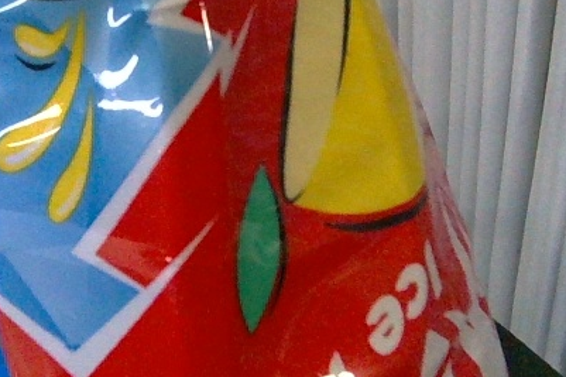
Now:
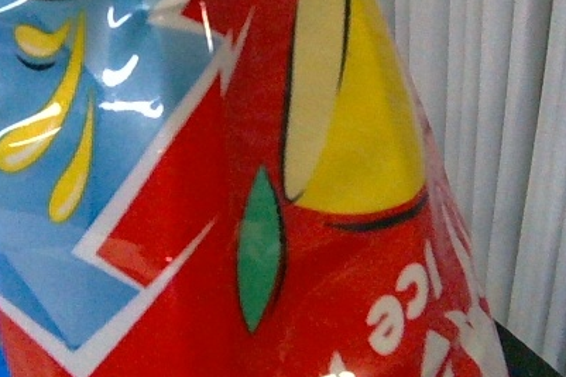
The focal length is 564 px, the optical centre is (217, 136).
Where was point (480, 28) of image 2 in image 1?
[483, 29]
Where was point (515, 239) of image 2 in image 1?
[518, 241]
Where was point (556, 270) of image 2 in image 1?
[559, 273]
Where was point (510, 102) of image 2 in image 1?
[513, 104]
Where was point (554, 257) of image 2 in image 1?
[556, 260]
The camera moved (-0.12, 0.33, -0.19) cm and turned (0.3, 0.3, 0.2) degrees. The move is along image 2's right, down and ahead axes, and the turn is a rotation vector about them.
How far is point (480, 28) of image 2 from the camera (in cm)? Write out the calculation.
Match in image 1: (483, 29)
Lens distortion: small
Corrected for the turn = (483, 29) rotated by (-0.3, -0.3, -0.2) degrees = (479, 31)
Shift in y = 31 - 28 = 3 px, too small to triangulate
Estimated depth: about 45.9 cm
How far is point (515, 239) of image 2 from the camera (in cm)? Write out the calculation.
Match in image 1: (518, 241)
Lens distortion: small
Corrected for the turn = (518, 241) rotated by (-0.3, -0.3, -0.2) degrees = (515, 243)
Shift in y = 243 - 239 = 4 px, too small to triangulate
Estimated depth: about 49.0 cm
